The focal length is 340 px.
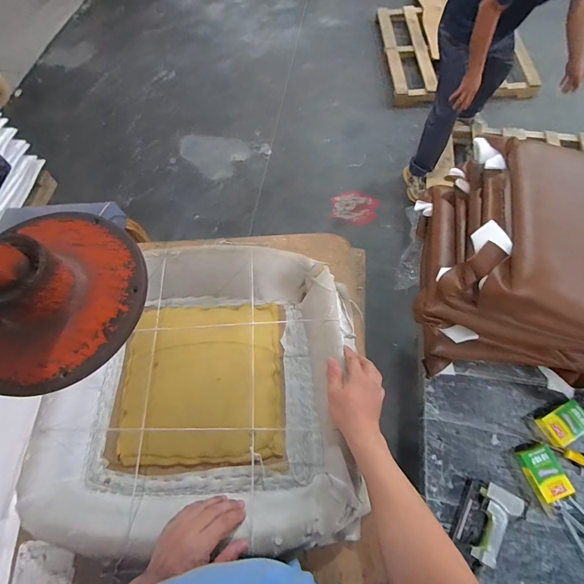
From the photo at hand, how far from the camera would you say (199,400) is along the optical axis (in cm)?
62.8

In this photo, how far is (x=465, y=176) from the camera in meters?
0.925

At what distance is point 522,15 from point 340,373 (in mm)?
1829

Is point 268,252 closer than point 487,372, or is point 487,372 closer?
point 268,252

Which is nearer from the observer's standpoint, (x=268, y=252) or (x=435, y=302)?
(x=268, y=252)

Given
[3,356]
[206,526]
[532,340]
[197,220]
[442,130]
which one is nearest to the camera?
[3,356]

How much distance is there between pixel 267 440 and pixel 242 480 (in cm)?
8.0

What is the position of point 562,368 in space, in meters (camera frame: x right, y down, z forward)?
(0.716, 0.204, 0.904)

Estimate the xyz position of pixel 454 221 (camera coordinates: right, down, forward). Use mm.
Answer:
(455, -197, 954)

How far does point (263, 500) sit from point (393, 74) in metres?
2.789

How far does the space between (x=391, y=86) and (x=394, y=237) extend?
3.998 ft

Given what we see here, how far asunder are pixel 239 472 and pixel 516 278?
650mm

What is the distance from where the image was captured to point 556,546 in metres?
0.777

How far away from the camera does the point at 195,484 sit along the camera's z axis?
596mm

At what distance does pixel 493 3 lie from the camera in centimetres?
128.7

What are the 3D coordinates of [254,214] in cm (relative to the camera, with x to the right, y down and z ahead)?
(-23.0, -47.5, 209.1)

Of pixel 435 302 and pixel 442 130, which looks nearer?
pixel 435 302

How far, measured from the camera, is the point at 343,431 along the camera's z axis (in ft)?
1.768

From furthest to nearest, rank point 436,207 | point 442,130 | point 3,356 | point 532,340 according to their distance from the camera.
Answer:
point 442,130, point 436,207, point 532,340, point 3,356

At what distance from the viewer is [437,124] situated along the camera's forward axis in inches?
68.49

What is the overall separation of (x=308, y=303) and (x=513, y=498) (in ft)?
2.207

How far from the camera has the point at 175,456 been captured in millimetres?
612

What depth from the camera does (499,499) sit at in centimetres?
79.7
